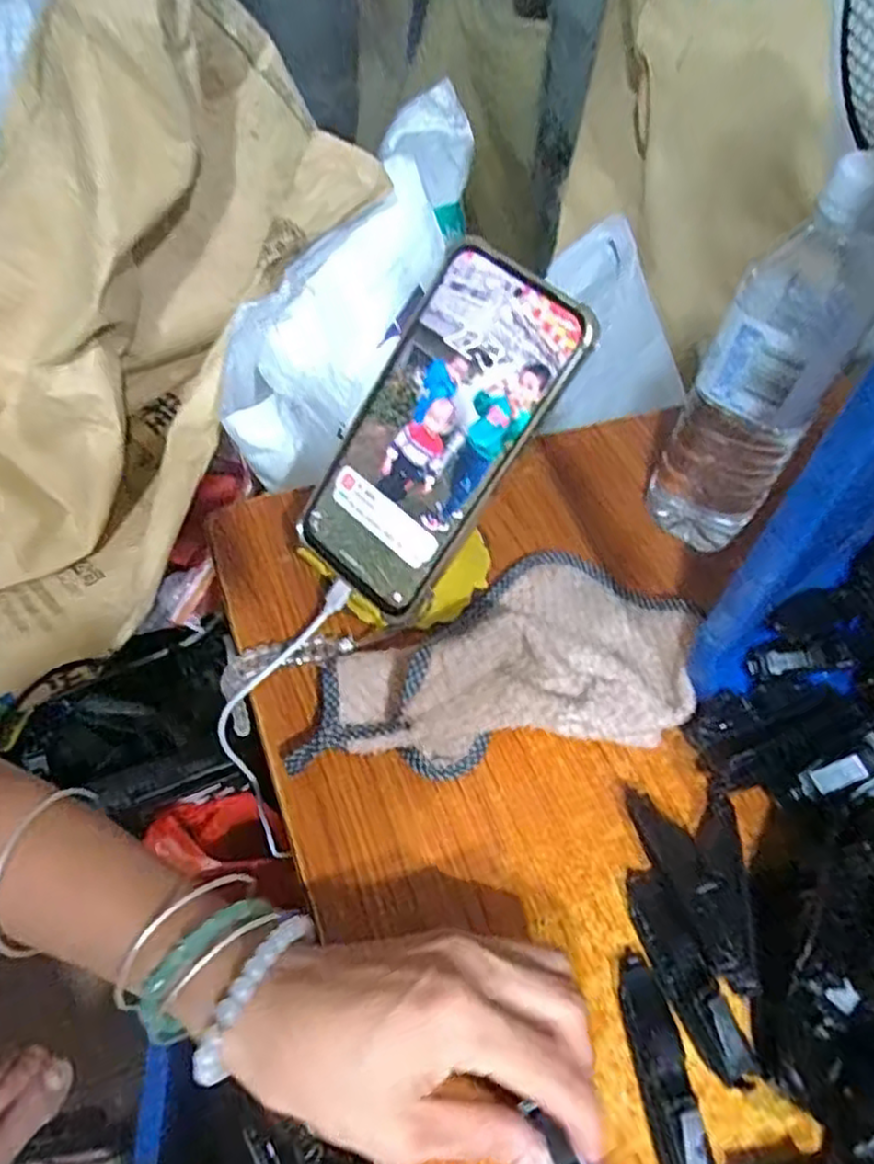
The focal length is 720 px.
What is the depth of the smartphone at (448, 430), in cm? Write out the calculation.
Edge pixels: (540, 279), (340, 580)
Physical span across the line of sight ≈ 17.1 cm
Span in pixels = sqrt((540 - 340)^2 + (580 - 279)^2) = 361 px
Depth = focal length * physical span / span in pixels = 720 * 17.1 / 361 = 34.1 cm
